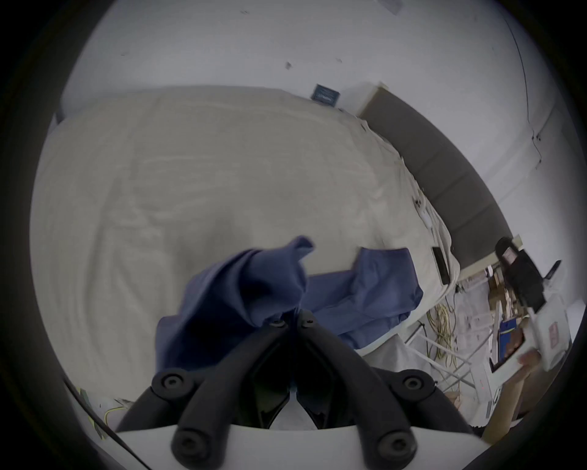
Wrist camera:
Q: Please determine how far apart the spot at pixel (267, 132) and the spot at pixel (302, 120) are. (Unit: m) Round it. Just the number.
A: 0.22
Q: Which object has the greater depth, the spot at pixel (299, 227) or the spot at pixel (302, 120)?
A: spot at pixel (302, 120)
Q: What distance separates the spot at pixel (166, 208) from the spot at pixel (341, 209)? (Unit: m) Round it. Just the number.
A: 0.37
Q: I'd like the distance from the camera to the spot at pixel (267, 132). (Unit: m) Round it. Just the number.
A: 0.46
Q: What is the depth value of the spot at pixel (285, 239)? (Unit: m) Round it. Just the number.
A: 0.31
